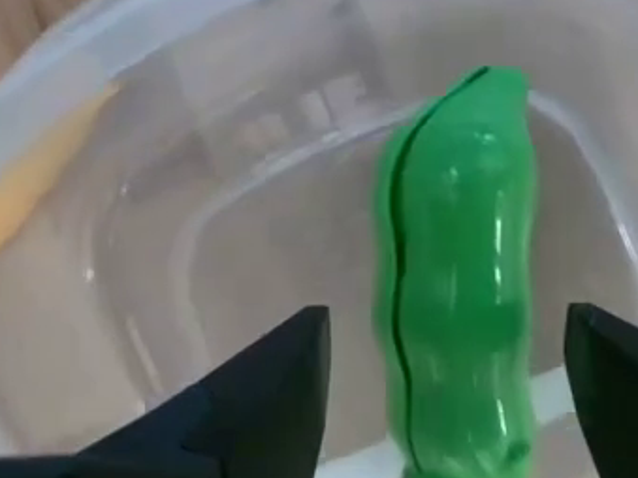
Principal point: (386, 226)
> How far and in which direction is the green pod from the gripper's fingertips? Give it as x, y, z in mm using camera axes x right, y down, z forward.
0, -4, -2
